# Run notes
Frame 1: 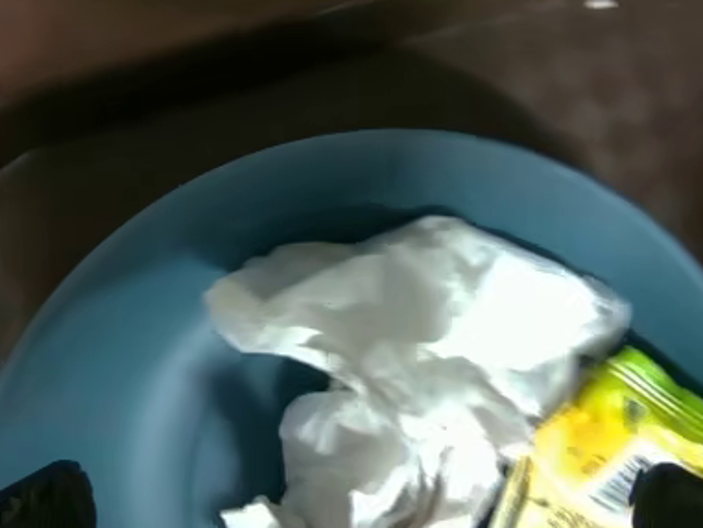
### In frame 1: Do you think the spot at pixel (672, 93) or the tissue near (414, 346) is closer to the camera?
It's the tissue near (414, 346).

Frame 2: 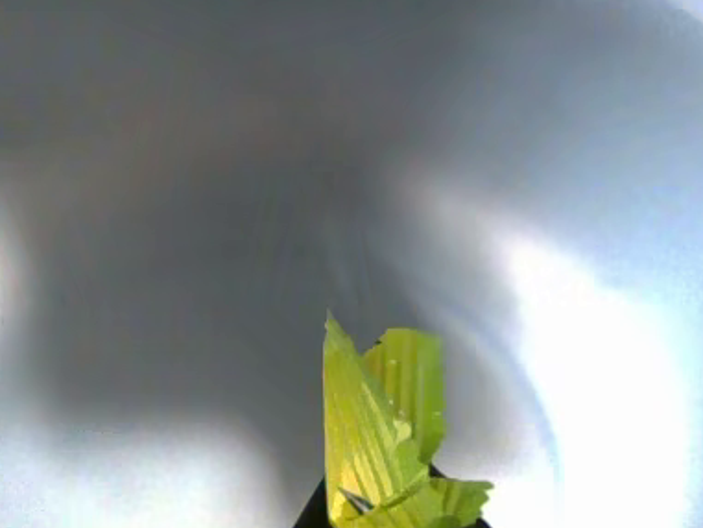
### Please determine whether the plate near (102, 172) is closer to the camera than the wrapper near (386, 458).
no

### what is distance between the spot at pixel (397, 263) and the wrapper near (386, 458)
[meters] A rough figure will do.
They're about 0.04 metres apart.

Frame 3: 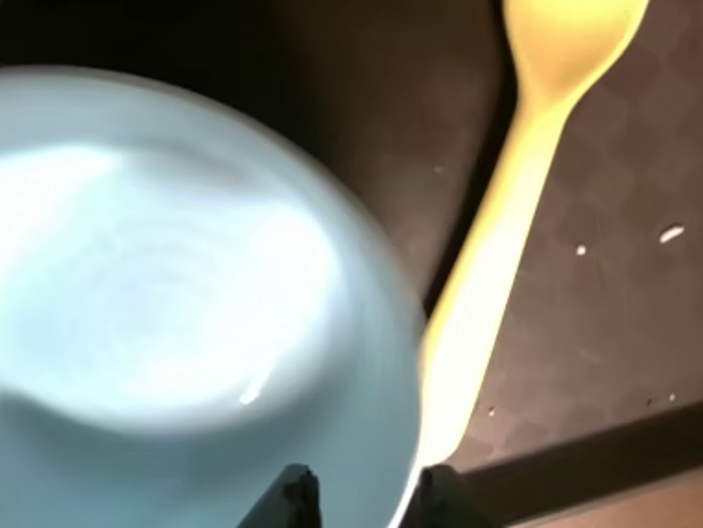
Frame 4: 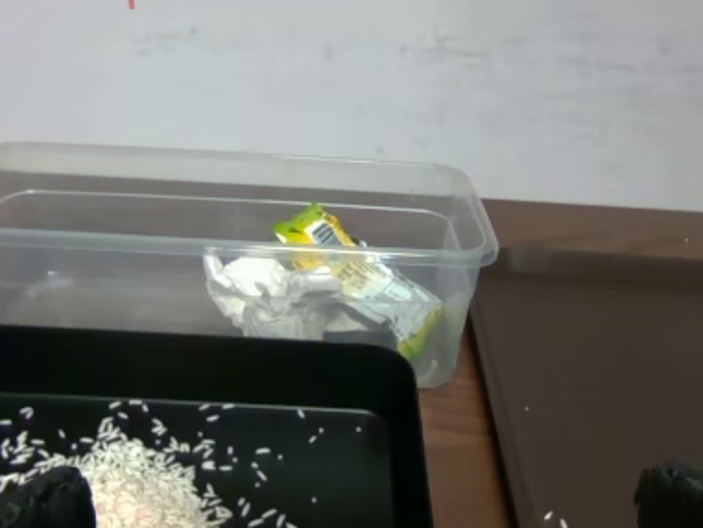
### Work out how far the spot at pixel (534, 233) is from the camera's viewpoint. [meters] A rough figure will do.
The depth is 0.56 metres.

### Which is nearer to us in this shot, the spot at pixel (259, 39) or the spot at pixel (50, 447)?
Should be the spot at pixel (50, 447).

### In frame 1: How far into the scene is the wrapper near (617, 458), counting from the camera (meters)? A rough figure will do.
It's roughly 0.16 metres from the lens.

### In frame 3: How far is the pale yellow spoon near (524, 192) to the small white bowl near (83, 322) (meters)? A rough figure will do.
0.11 metres

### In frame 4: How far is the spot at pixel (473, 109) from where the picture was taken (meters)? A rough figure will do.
Estimated at 0.58 metres.

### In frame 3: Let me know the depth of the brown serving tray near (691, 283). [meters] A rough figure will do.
The brown serving tray near (691, 283) sits about 0.16 metres away.

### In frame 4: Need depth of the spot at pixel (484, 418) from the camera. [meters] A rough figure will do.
It's about 0.34 metres away.

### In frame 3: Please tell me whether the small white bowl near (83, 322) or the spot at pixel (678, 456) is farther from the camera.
The more distant is the spot at pixel (678, 456).

